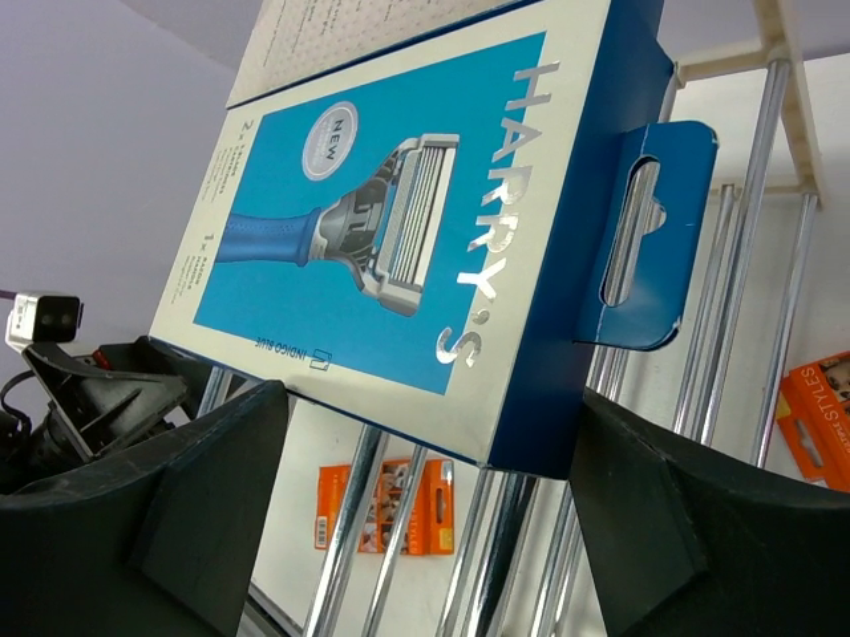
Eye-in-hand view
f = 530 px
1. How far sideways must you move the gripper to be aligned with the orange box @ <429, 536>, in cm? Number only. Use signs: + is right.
1.1
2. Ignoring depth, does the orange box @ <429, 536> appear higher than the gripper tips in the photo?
no
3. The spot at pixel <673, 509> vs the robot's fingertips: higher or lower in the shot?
lower
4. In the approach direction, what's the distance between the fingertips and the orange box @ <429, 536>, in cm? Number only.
9.4
